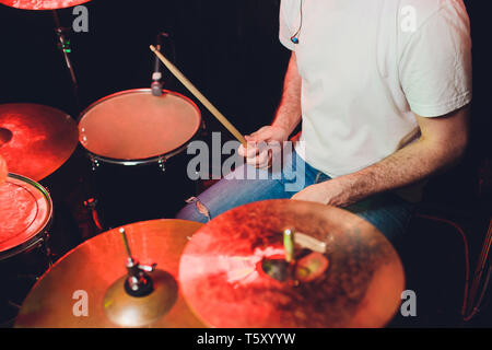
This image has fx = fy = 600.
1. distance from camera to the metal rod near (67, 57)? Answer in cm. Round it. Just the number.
184
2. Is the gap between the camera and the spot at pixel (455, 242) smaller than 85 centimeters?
No
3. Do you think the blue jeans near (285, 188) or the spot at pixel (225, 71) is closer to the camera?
blue jeans near (285, 188)
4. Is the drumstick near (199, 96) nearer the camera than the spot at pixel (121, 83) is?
Yes
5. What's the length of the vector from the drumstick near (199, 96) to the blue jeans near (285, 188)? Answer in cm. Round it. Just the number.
38
